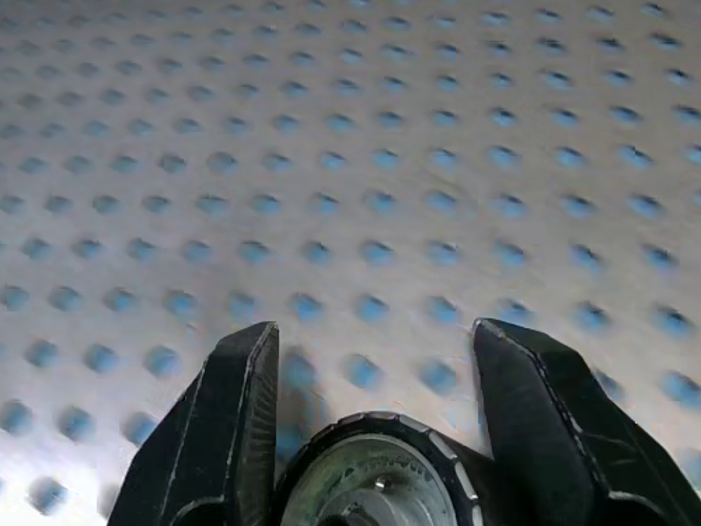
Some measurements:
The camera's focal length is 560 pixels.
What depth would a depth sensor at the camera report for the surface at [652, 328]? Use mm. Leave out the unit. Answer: 115
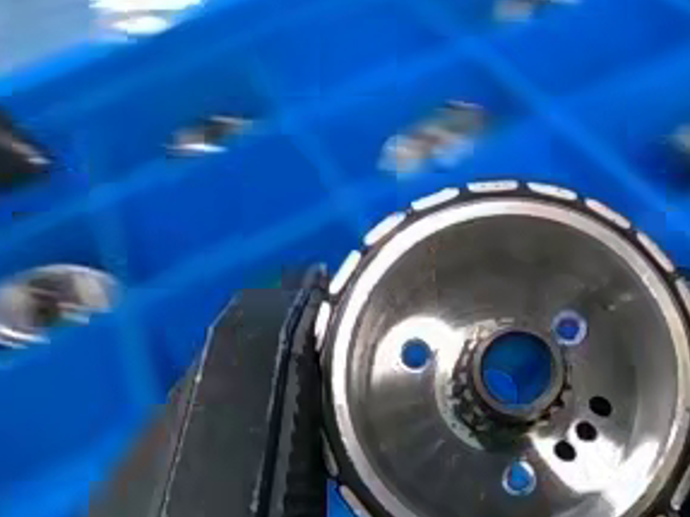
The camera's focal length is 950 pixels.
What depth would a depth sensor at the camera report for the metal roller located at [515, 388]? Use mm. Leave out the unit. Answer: 85
